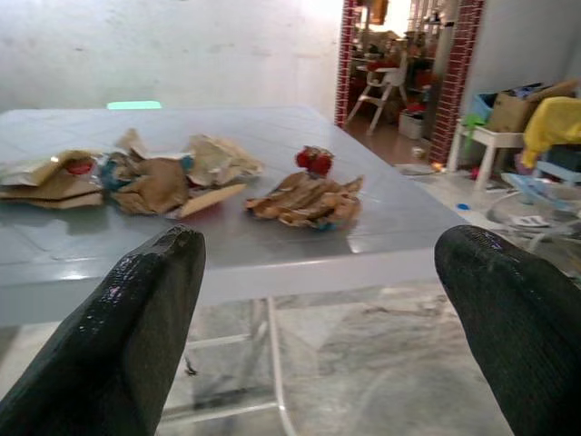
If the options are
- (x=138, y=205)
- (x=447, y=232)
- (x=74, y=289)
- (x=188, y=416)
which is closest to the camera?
(x=447, y=232)

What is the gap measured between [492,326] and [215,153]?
18.07 inches

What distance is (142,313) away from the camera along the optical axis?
6.3cm

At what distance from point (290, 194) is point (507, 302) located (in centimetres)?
35.6

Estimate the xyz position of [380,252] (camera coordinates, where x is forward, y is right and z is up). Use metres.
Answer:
(0.347, 0.084, -0.037)

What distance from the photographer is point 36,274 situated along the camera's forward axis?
301 mm

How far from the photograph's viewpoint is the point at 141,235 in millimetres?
362

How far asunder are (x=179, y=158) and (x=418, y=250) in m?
0.283

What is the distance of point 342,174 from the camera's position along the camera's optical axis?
540 millimetres

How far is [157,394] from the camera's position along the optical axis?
2.73 inches

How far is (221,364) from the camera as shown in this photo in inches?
43.52

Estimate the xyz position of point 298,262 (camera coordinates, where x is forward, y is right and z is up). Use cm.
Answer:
(33.1, 0.6, -4.5)

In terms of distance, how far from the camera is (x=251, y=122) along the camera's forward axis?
0.860 meters

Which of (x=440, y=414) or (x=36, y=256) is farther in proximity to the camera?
(x=440, y=414)

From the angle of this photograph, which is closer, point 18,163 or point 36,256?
point 36,256

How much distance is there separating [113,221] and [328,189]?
0.237 m

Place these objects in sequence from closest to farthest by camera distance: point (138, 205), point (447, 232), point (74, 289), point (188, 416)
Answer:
1. point (447, 232)
2. point (74, 289)
3. point (138, 205)
4. point (188, 416)

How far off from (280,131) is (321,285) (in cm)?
51.6

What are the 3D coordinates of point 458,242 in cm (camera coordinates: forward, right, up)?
(9.1, 4.1, -0.8)

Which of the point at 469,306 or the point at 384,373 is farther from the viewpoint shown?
the point at 384,373

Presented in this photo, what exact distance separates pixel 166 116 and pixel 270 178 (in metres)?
0.502

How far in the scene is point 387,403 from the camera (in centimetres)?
99.5

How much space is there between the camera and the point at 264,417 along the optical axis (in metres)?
0.948
